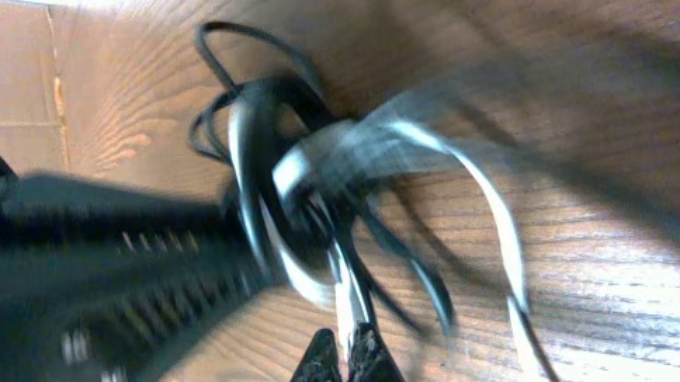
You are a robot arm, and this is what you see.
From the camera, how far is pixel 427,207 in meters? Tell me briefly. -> 0.162m, roughly.
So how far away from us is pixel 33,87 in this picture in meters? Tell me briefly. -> About 0.802m from the camera.
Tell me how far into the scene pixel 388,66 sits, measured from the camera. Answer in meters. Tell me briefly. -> 0.172m.
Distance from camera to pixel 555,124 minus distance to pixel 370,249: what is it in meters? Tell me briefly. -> Just about -0.063m.
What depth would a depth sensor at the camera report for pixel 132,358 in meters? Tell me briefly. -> Depth: 0.124m.
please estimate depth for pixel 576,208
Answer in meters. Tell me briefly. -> Somewhere near 0.122m.
